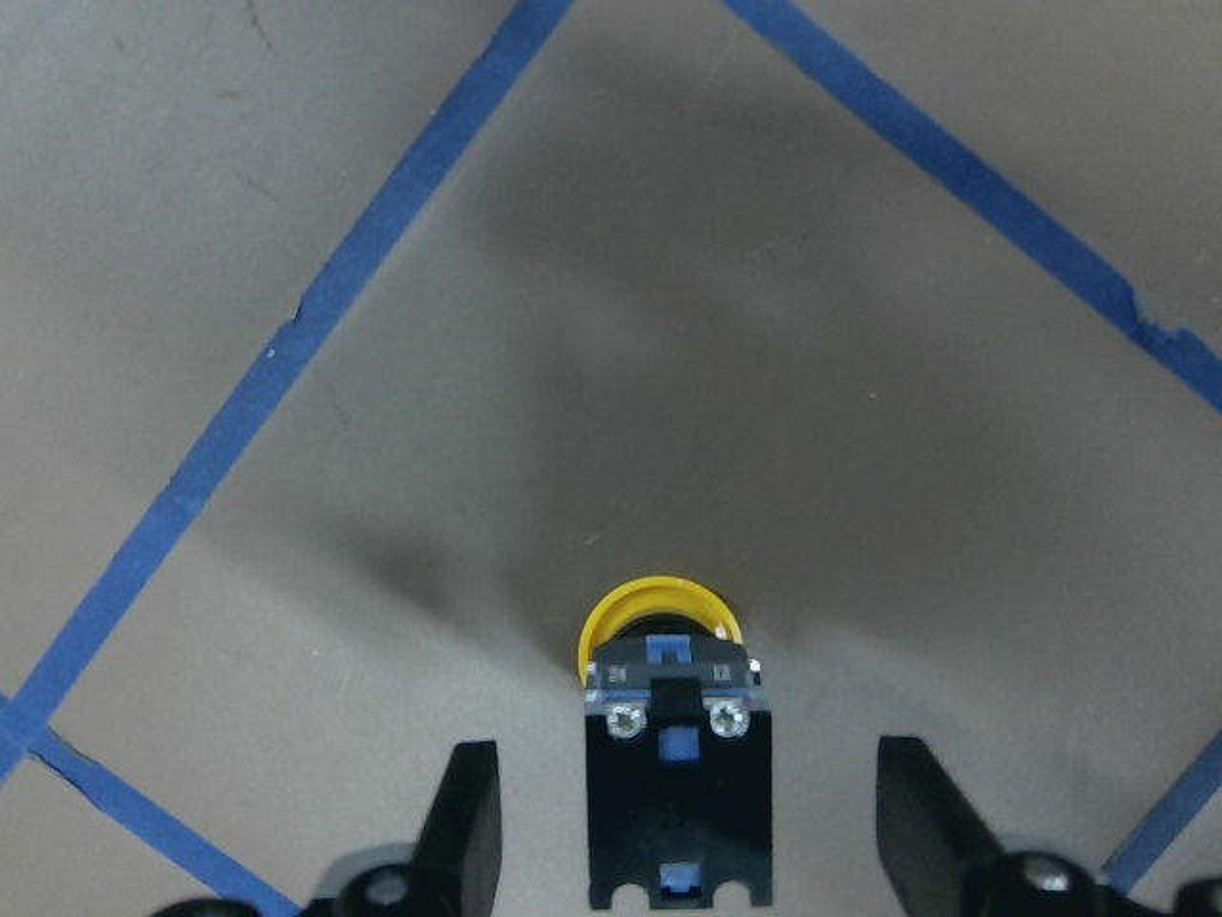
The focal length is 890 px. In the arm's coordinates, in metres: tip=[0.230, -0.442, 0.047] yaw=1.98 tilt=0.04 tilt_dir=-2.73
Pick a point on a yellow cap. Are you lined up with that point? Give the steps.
Yellow cap: at (646, 597)
Spot straight below the gripper: (685, 779)
Gap right in the picture ≈ -0.006 m
Gap up in the picture ≈ 0.022 m
Picture right, in the arm's axes = (cos(yaw), sin(yaw)) = (cos(1.98), sin(1.98)) = (-0.398, 0.917)
Picture up, in the arm's axes = (-sin(yaw), cos(yaw)) = (-0.917, -0.398)
Move = gap right × picture right + gap up × picture up = -0.006 × (-0.398, 0.917) + 0.022 × (-0.917, -0.398) = (-0.018, -0.014) m
Goal = tip + move = (0.230, -0.442) + (-0.018, -0.014) = (0.212, -0.456) m
Distance to move = √((-0.018)² + (-0.014)²) = 0.023 m
Lined up (within 0.02 m)? 0.023 ≥ 0.02, so no
